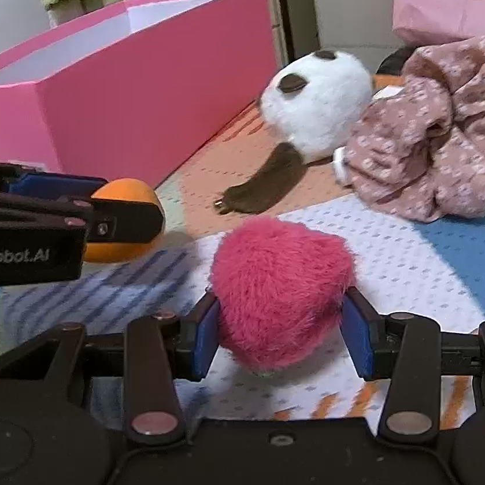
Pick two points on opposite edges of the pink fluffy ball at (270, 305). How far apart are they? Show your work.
Real span ~ 5.1 cm
Endpoints: (250, 367), (298, 224)
Span in pixels = sqrt((298 - 250)**2 + (367 - 224)**2) = 151 px
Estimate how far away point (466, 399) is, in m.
0.140
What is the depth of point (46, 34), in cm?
38.2
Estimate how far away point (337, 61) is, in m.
0.282
